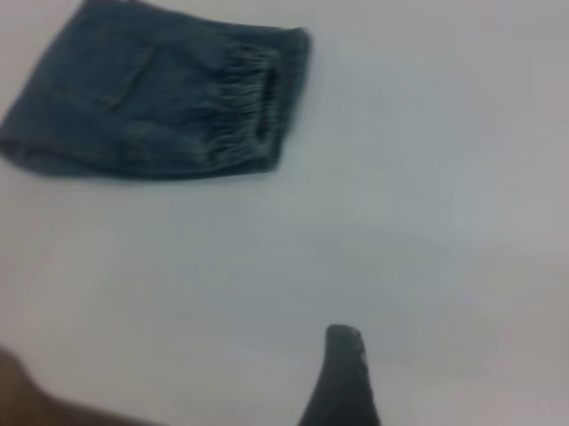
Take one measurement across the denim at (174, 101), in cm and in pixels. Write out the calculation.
True span ≈ 24.3 cm
Endpoints: (31, 78), (290, 121)
Span in the image = √((290 - 31)² + (121 - 78)²) = 263 px
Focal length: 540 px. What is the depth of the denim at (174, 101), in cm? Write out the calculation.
Depth = focal length · true span / span in the image = 540 · 24.3 / 263 = 49.9 cm
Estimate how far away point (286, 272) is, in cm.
44.3
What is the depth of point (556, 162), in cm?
50.2
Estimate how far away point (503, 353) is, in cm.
40.8
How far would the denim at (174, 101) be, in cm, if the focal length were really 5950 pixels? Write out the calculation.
Depth = focal length · true span / span in the image = 5950 · 24.3 / 263 = 549.8 cm
